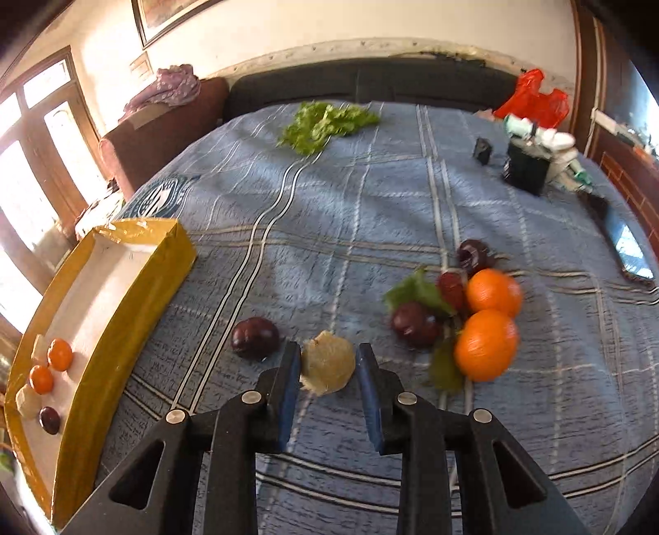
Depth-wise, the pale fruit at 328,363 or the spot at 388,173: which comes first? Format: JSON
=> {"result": "pale fruit at 328,363"}
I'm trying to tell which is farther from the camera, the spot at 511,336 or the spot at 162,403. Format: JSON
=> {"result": "spot at 162,403"}
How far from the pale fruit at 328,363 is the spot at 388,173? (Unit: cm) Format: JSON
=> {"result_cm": 21.1}
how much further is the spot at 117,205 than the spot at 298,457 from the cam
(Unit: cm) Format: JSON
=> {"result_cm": 121.5}
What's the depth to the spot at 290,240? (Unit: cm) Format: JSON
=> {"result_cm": 20.0}
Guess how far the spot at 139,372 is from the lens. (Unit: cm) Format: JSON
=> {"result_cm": 14.6}
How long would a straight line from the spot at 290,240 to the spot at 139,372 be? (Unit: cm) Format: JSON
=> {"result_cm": 16.3}
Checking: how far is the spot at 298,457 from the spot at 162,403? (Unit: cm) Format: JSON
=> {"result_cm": 10.0}
